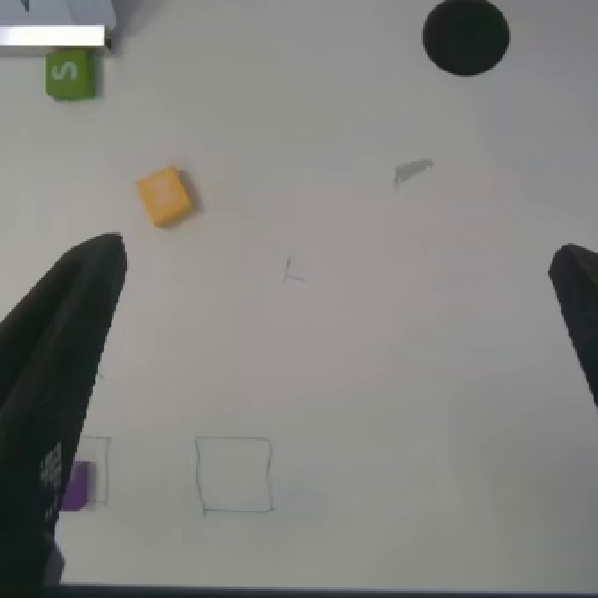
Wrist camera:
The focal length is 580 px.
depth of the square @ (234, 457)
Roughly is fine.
Roughly 0.38 meters.

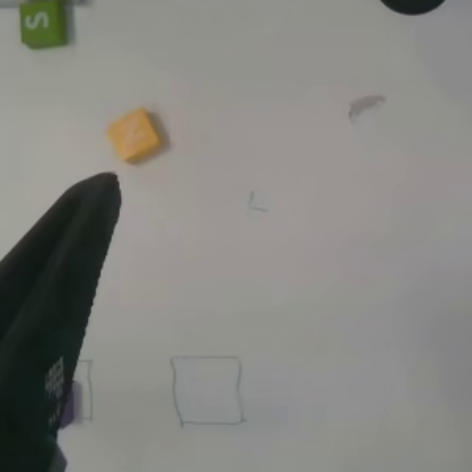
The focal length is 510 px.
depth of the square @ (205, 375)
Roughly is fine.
Roughly 0.37 meters.

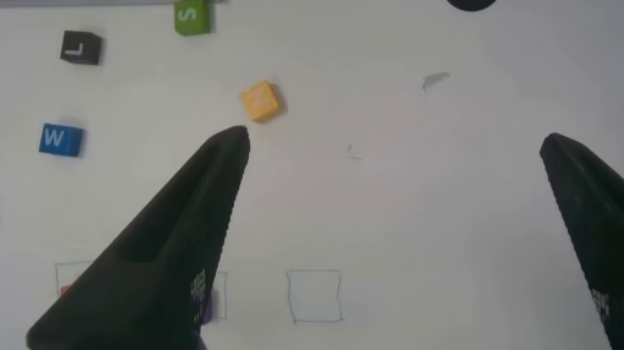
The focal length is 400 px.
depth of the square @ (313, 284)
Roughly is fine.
Roughly 0.37 meters.

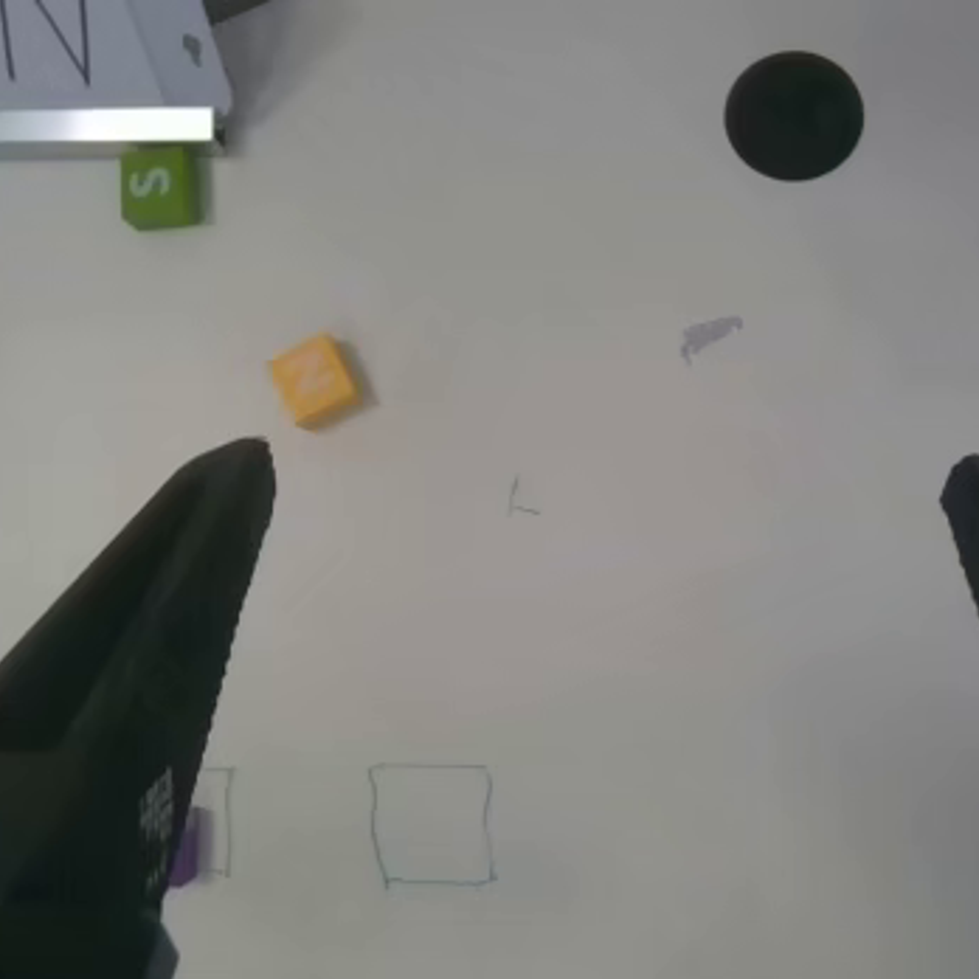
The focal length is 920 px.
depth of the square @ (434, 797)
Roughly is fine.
Roughly 0.38 meters.

